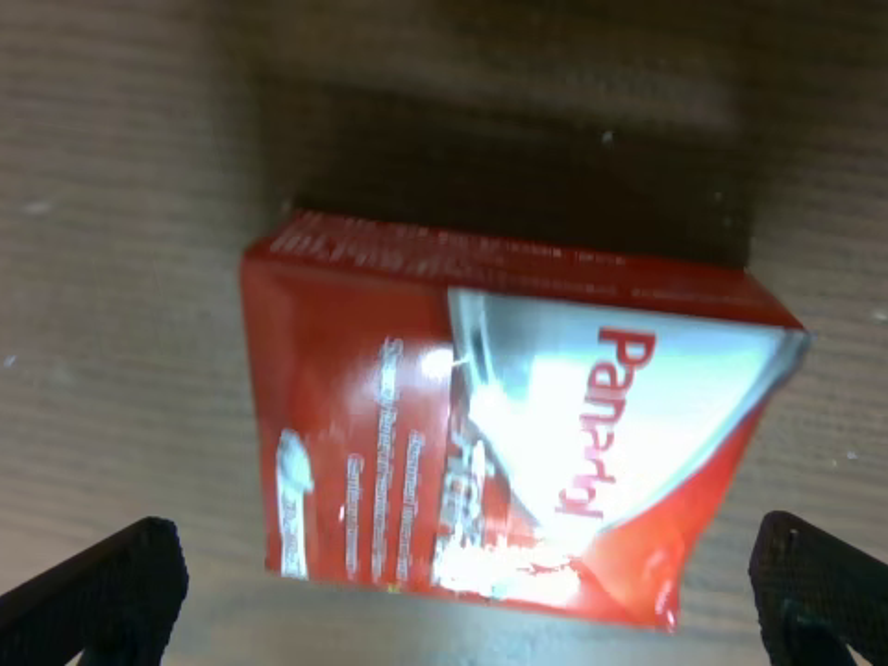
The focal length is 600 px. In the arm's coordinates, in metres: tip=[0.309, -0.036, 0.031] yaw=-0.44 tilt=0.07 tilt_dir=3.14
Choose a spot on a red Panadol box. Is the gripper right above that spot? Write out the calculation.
Red Panadol box: at (515, 387)
Where the gripper would land: (450, 497)
Offset right in the image ≈ 0.010 m
Offset up in the image ≈ 0.024 m
Image right, in the arm's axes = (cos(yaw), sin(yaw)) = (cos(-0.44), sin(-0.44)) = (0.905, -0.426)
Image up, in the arm's axes = (-sin(yaw), cos(yaw)) = (0.426, 0.905)
Move = offset right · image right + offset up · image up = 0.010 · (0.905, -0.426) + 0.024 · (0.426, 0.905) = (0.019, 0.017) m
Goal = tip + move = (0.309, -0.036) + (0.019, 0.017) = (0.328, -0.019) m
Distance to move = √(0.019² + 0.017²) = 0.025 m
Lined up (within 0.02 m)? 0.025 ≥ 0.02, so no
